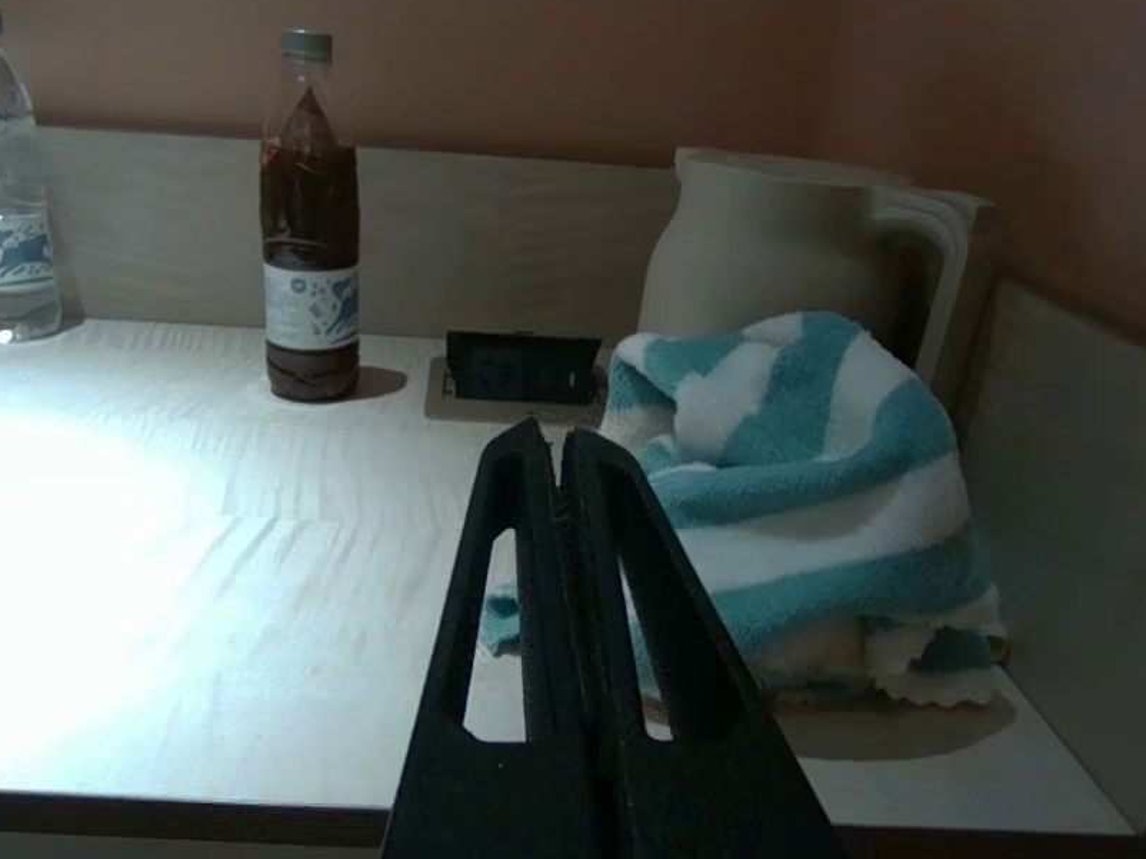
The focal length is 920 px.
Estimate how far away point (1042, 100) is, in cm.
42.9
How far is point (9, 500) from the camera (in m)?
0.488
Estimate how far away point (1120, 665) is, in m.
0.341
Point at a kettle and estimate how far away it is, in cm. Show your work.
Location: (789, 227)
Edges: (666, 228), (980, 304)
Size in pixels = √((980 - 666)² + (304 - 228)²) = 323 px
True size ≈ 16.3 cm
Distance = focal length × true size / size in pixels = 920 × 16.3 / 323 = 46.4 cm
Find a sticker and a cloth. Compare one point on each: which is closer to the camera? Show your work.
Sticker: at (312, 299), depth ≈ 60.1 cm
Cloth: at (782, 428), depth ≈ 37.4 cm
Comparison: 37.4 < 60.1
Closer: cloth
